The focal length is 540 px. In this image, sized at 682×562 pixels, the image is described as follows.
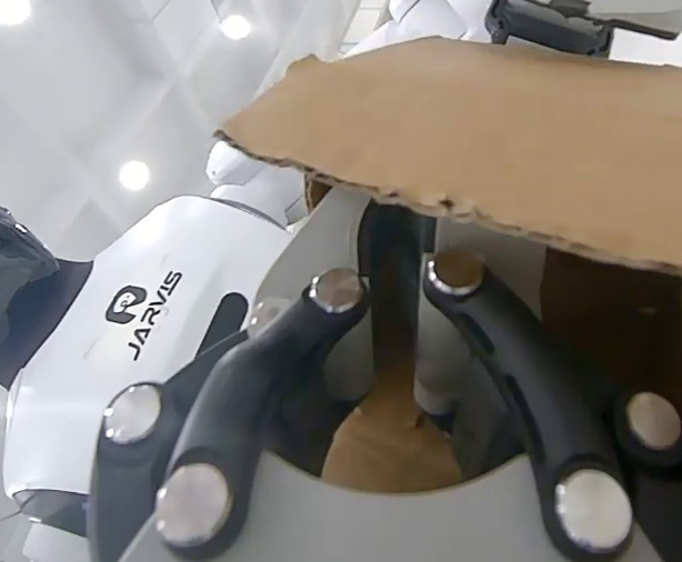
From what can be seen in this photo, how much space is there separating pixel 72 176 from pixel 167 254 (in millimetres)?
4401

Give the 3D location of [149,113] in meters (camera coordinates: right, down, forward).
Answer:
(-1.611, -1.377, 4.495)

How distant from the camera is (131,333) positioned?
444mm

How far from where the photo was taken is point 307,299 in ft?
0.29

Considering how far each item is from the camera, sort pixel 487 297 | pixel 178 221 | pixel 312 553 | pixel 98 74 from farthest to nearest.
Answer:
pixel 98 74, pixel 178 221, pixel 487 297, pixel 312 553

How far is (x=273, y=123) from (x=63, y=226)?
4825 millimetres

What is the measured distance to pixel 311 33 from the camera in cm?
556.7

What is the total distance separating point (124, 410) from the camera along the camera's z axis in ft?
0.28

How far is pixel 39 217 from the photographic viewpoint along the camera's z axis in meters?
4.28

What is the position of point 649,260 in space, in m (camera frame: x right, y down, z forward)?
(0.040, -0.002, 0.065)

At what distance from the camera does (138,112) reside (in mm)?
4479

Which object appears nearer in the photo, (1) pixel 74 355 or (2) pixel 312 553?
(2) pixel 312 553

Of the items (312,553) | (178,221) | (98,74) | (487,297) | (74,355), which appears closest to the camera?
(312,553)

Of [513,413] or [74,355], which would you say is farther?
[74,355]

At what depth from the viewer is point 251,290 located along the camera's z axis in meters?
0.48

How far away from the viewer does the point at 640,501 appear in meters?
0.07

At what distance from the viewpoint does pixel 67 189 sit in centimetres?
435.3

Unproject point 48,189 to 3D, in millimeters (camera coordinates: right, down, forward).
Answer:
(-2202, -691, 4258)

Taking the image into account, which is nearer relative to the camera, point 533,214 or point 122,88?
point 533,214

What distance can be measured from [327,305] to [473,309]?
0.02m

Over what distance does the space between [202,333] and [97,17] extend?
461.9 centimetres

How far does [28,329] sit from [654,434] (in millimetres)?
597

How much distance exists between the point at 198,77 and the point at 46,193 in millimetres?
1536
